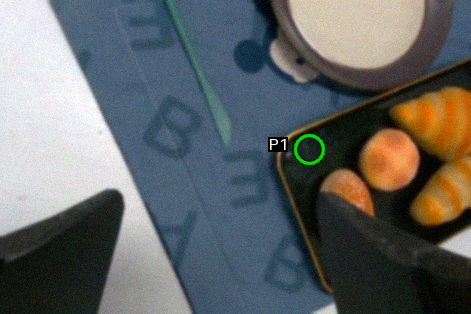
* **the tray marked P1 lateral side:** right
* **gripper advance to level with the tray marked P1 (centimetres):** 17
